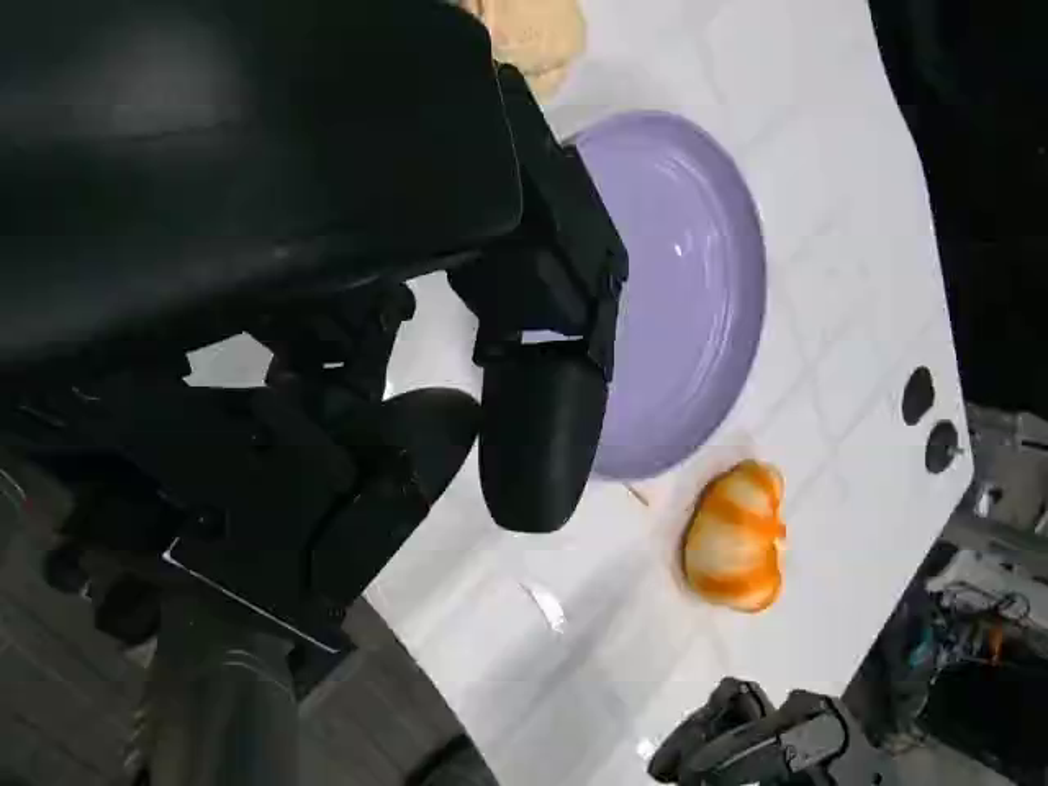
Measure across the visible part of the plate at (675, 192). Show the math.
True size ≈ 19.3 cm
Edges: (664, 113), (686, 456)
Apparent size = √((686 - 664)² + (456 - 113)²) = 344 px
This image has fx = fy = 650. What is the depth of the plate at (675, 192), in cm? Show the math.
Depth = focal length · true size / apparent size = 650 · 19.3 / 344 = 36.5 cm
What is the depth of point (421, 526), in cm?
31.9
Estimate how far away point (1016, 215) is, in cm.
73.9
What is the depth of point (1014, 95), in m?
0.68
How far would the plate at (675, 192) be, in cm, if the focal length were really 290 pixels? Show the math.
Depth = focal length · true size / apparent size = 290 · 19.3 / 344 = 16.3 cm
